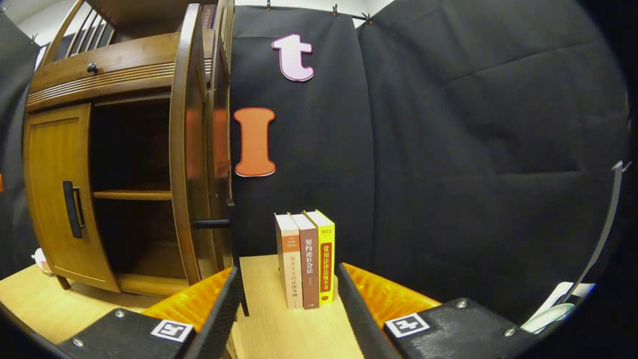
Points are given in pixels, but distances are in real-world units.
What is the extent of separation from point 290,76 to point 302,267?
90.5 centimetres

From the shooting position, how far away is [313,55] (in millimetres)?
963

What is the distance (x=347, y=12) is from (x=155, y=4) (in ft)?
3.649

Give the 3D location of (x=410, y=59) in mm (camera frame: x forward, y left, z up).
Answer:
(887, -443, 602)

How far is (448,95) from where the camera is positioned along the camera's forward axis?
75.4 centimetres

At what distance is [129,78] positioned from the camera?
264 mm

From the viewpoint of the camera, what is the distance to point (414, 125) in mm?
905

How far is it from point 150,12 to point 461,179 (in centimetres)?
135.4

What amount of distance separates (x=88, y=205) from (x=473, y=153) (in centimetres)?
106.5

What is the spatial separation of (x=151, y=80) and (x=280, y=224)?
34.1 centimetres

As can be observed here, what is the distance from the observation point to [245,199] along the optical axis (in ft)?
2.782

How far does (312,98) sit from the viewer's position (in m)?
0.947

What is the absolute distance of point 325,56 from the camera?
3.240 ft

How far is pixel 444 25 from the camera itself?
0.680m

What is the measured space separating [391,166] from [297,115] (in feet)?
1.557

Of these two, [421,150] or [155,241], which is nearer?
[155,241]

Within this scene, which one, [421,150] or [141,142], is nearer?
[141,142]

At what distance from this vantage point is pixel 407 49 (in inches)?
35.12

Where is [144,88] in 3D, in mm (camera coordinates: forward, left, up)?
(282, 288, 169)

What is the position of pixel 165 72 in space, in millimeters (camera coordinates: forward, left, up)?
(295, 256, 205)

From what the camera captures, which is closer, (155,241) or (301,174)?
(155,241)
